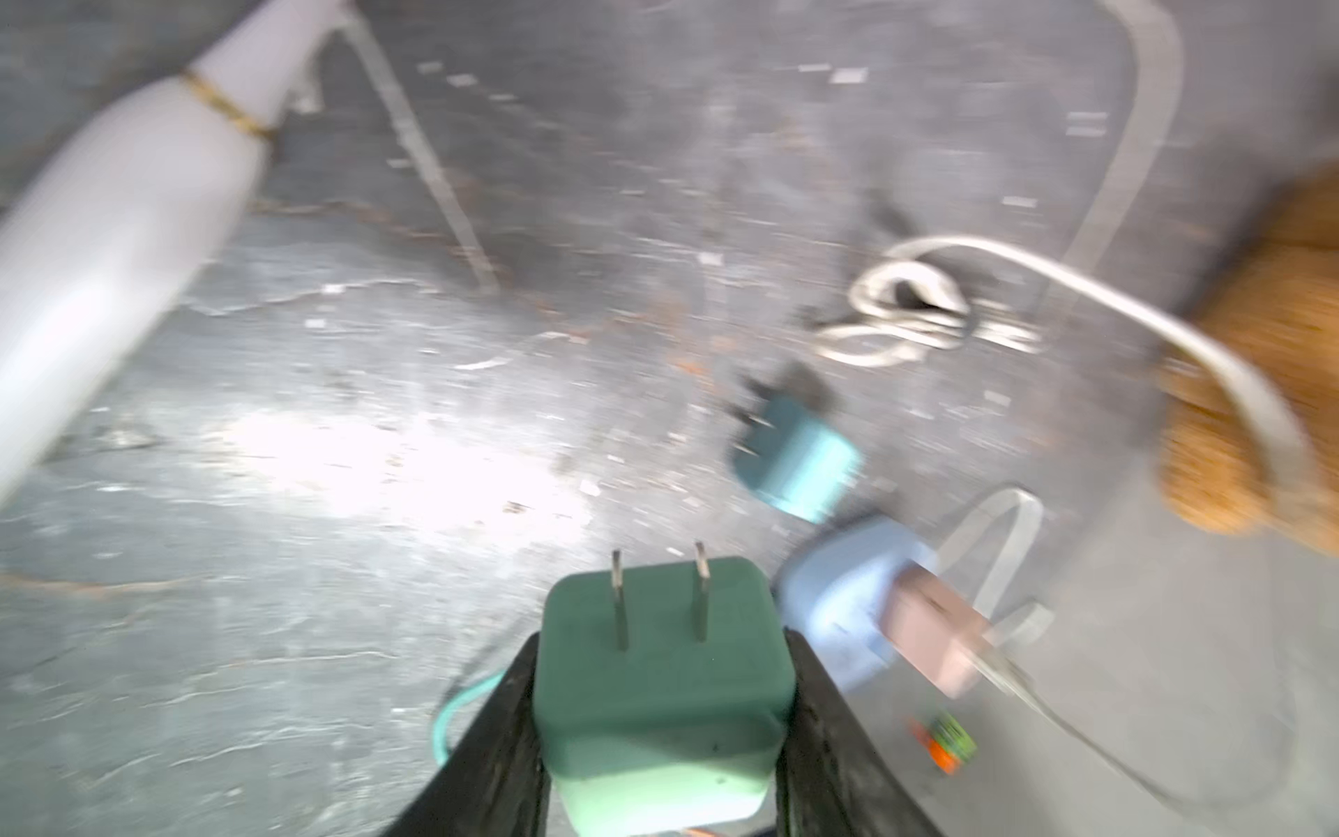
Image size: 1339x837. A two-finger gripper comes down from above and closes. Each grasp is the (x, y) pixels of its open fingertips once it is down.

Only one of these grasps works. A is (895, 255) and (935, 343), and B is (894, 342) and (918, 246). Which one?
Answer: B

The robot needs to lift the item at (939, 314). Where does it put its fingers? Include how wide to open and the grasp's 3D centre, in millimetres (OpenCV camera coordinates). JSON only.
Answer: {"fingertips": [[924, 356], [954, 273]], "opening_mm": 40, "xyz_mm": [140, -40, 241]}

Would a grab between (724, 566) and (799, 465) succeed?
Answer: No

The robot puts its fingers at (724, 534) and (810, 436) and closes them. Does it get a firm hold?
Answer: No

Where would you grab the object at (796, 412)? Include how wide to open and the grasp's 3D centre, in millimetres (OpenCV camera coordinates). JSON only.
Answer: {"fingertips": [[738, 504], [821, 398]], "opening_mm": 60, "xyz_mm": [53, 22, 220]}

